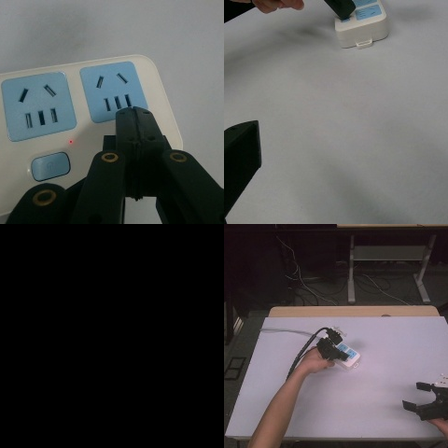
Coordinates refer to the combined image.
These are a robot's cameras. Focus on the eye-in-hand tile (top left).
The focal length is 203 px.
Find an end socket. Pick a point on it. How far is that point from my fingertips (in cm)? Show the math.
Where the fingertips would meet: at (131, 125), depth ≈ 11.4 cm
End socket: at (114, 91), depth ≈ 11.8 cm
Ahead = object depth − fingertip depth = 11.8 − 11.4 = 0.4 cm
Right of the fingertips ≈ -0.9 cm
Down from the fingertips ≈ -1.9 cm
Straight-line distance = √(ahead² + right² + down²) = √(0.4² + (-0.9)² + (-1.9)²) = 2.1 cm
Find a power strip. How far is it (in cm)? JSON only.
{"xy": [32, 140], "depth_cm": 10.1}
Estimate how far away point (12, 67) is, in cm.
14.3
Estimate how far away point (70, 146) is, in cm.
10.4
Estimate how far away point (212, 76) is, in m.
0.174
